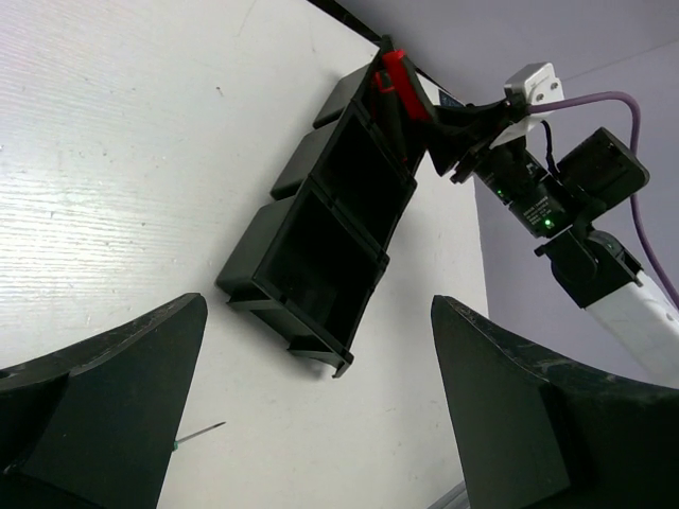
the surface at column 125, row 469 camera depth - 9 centimeters
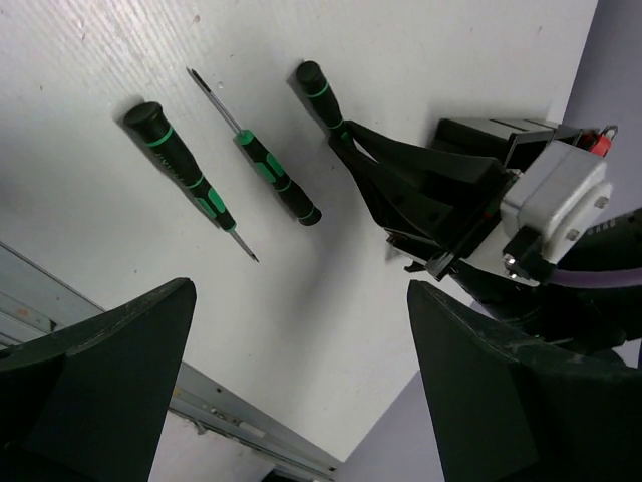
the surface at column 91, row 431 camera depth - 8 centimeters
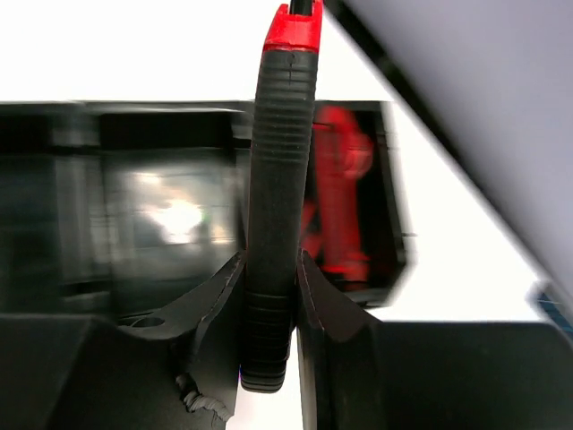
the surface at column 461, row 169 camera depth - 42 centimeters
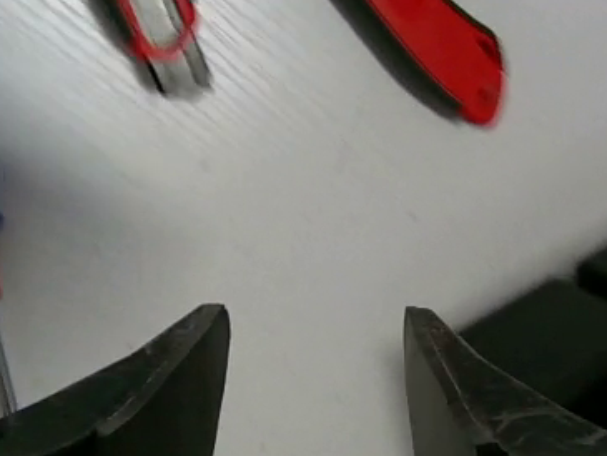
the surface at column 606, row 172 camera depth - 38 centimeters
